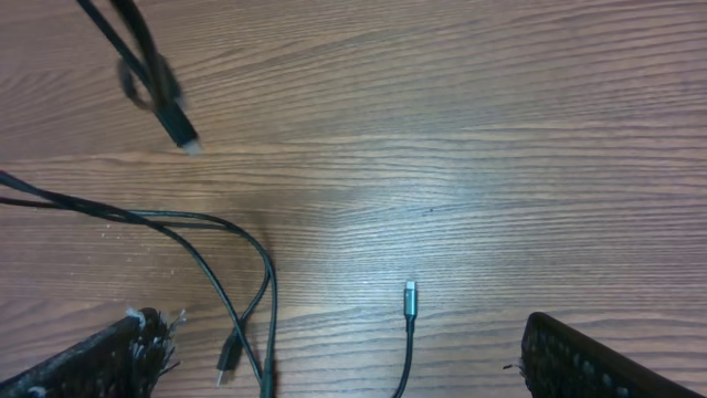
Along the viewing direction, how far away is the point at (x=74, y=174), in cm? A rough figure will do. about 41 cm
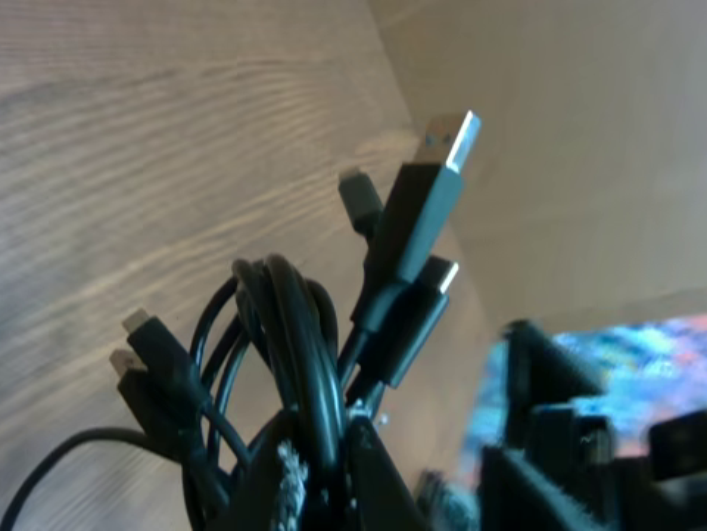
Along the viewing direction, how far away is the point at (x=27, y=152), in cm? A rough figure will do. about 26 cm
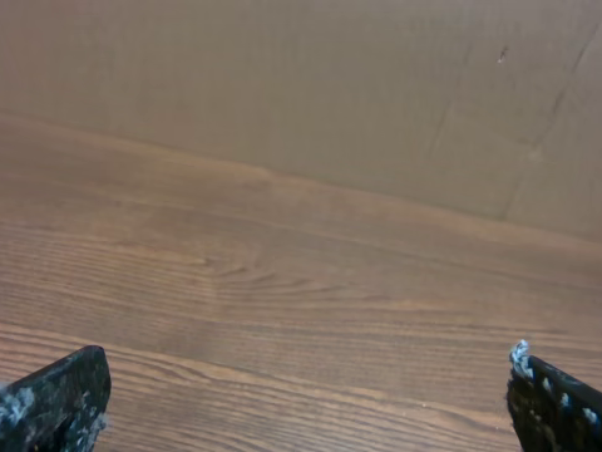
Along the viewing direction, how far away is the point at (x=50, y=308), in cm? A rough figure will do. about 32 cm
